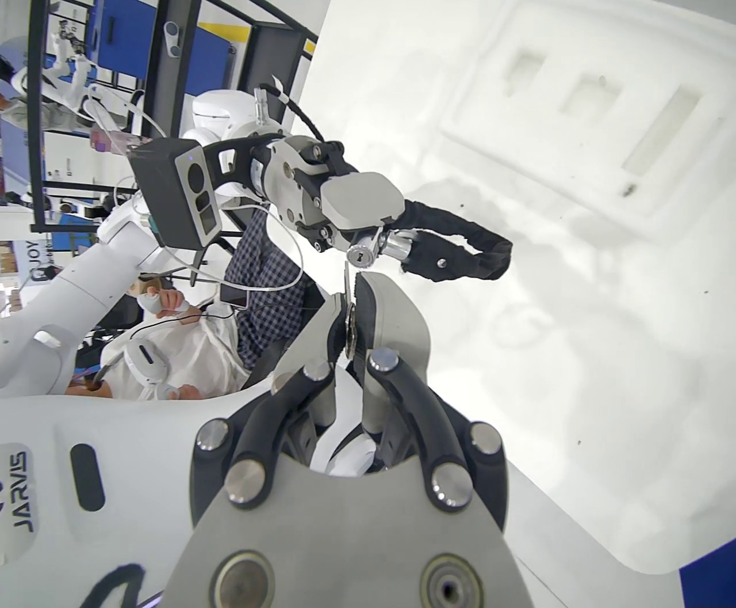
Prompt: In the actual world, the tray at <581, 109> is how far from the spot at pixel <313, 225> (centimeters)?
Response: ~34.9 centimeters

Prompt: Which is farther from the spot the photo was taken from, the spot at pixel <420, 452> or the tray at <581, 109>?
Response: The tray at <581, 109> sits farther back.

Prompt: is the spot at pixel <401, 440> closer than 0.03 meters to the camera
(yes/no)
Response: No

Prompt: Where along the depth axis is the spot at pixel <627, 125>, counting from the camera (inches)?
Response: Looks like 10.8 inches.

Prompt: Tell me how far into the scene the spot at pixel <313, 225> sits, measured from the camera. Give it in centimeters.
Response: About 22.4 centimeters.

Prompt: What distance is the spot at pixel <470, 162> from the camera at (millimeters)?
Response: I'd say 412 millimeters.

